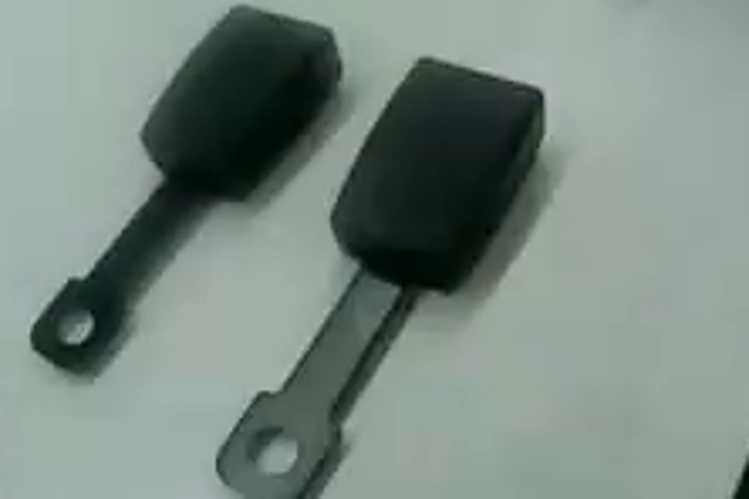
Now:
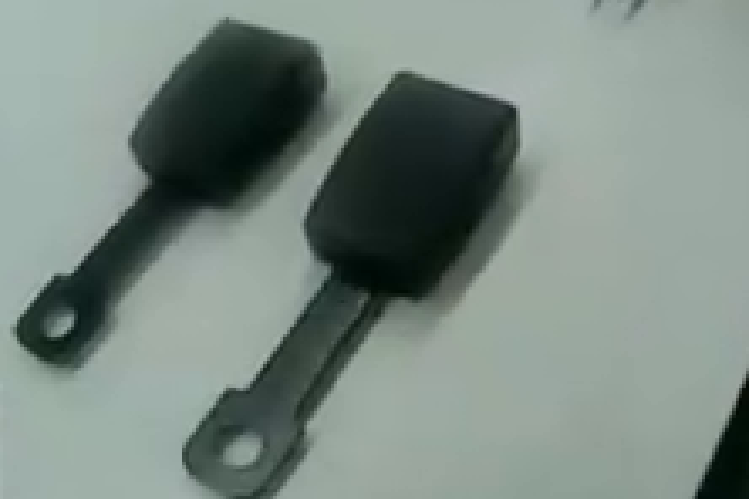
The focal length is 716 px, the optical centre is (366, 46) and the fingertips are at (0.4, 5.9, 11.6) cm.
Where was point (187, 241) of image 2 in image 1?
[205, 237]
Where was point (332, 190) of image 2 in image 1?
[357, 182]
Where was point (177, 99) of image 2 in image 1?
[188, 91]
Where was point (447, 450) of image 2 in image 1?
[485, 447]
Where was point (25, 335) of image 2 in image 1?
[41, 342]
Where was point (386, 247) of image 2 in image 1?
[417, 240]
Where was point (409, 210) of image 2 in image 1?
[439, 201]
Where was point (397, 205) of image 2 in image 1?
[426, 196]
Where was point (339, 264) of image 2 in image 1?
[368, 259]
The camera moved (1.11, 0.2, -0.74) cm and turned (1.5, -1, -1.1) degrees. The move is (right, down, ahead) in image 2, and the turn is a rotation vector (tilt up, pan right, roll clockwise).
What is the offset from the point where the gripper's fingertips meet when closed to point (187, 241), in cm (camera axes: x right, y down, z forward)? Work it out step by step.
Match in image 1: (205, 237)
Lens distortion: too large to triangulate
Estimated depth ≈ 23.9 cm
Right of the camera ≈ -6.3 cm
Down from the camera ≈ 6.8 cm
Offset = (right, down, depth) − fingertips = (-6.3, 6.8, 23.9) − (0.4, 5.9, 11.6) = (-6.7, 0.9, 12.3) cm
Would closing now pinch that exact spot? no
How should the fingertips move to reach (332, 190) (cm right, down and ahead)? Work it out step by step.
Match in image 1: (357, 182)
Lens distortion: small
With the camera's turn undone = (357, 182) rotated by (-1.5, 1, 1.1) degrees = (367, 201)
Parallax in x = 367 − 332 = 35 px
Pixels from centre = 367 − 366 = 1 px
Depth = (focal length × move right − pixels from centre × move ahead) ÷ parallax = (716 × 1.11 − 1 × (-0.74)) ÷ 35 = (794.76 − (-0.74)) ÷ 35 = 795.5 ÷ 35 = 22.7 cm
Right of the camera = (x − centre x) × depth ÷ focal length = (332 − 366) × 22.7 ÷ 716 = -1.1 cm
Down from the camera = (y − centre y) × depth ÷ focal length = (190 − 46) × 22.7 ÷ 716 = 4.6 cm
Offset = (right, down, depth) − fingertips = (-1.1, 4.6, 22.7) − (0.4, 5.9, 11.6) = (-1.5, -1.3, 11.1) cm
Would closing now pinch that exact spot? no
